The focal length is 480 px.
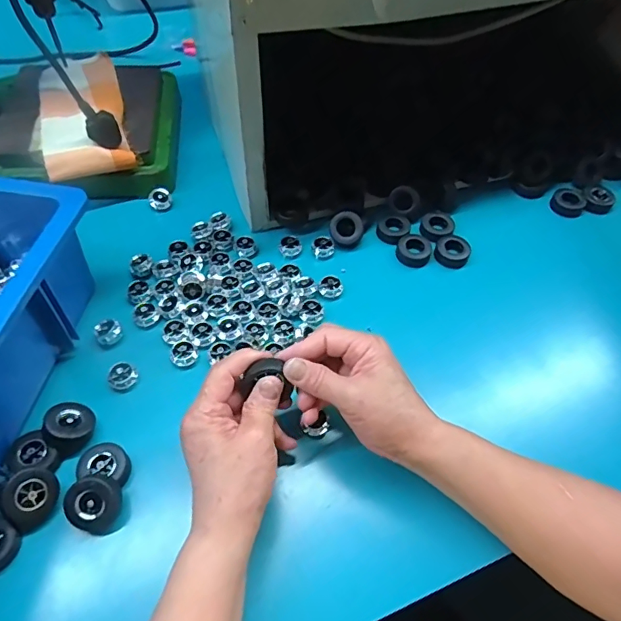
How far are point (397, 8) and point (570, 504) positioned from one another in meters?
0.400

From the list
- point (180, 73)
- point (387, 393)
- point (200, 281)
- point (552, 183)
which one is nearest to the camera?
point (387, 393)

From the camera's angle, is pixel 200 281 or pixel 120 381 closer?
pixel 120 381

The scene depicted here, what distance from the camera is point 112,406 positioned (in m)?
0.414

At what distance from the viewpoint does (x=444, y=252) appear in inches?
20.63

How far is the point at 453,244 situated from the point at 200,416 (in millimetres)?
346

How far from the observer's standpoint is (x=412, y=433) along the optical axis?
33.6cm

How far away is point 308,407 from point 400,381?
71mm

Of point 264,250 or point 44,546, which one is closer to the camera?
point 44,546

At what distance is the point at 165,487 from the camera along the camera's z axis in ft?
1.234

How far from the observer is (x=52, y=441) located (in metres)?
0.378

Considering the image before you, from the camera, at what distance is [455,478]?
1.095ft

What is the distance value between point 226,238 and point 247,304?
9.9cm

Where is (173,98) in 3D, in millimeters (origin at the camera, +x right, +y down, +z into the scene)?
(-191, -297, 668)

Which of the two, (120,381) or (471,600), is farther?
(471,600)

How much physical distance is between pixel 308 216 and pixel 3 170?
1.176ft

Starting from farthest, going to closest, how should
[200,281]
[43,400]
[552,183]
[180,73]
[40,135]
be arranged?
[180,73]
[552,183]
[40,135]
[200,281]
[43,400]

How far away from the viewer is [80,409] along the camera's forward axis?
1.292ft

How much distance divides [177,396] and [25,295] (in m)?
0.145

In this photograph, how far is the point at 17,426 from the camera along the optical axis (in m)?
0.389

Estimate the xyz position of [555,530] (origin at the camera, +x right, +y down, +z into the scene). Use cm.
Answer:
(15.9, 14.3, 31.0)

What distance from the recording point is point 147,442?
1.297ft

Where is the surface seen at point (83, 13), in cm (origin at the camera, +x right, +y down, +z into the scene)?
(-38.7, -50.7, 81.5)
